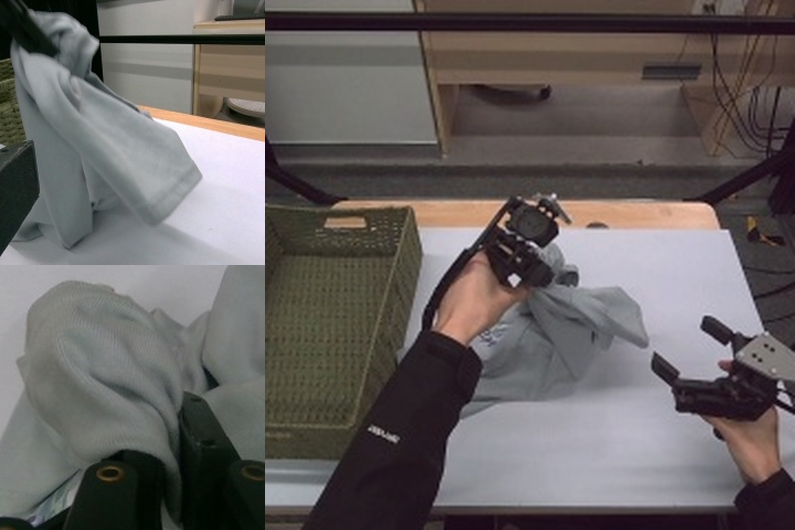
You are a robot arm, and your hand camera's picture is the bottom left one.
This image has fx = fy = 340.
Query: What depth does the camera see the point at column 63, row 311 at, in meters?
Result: approx. 0.093 m
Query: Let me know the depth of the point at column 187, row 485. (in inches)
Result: approx. 3.3 in
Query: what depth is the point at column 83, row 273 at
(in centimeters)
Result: approx. 31.9 cm
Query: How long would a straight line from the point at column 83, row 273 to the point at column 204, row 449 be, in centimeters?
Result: approx. 28.1 cm
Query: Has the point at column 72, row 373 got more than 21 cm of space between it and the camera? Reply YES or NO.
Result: NO
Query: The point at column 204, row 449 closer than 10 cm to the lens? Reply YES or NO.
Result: YES
